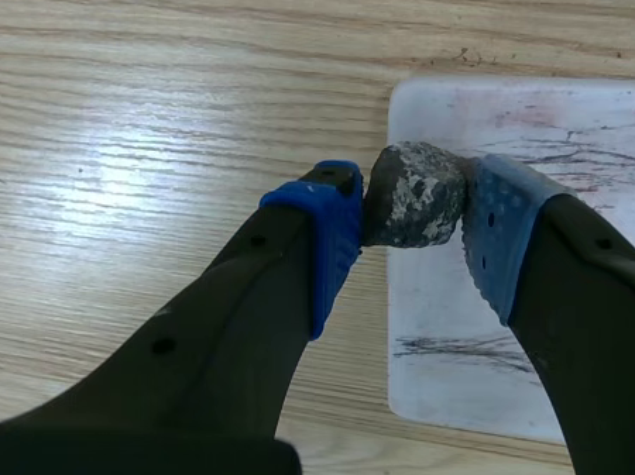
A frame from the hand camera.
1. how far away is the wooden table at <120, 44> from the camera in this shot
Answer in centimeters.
Approximately 13.8 centimeters
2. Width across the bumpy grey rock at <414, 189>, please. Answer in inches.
Approximately 0.9 inches
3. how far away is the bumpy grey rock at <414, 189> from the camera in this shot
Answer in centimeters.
Approximately 12.4 centimeters
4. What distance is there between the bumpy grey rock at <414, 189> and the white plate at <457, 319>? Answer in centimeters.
Approximately 3.7 centimeters
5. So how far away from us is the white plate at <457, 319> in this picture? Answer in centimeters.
Approximately 13.8 centimeters
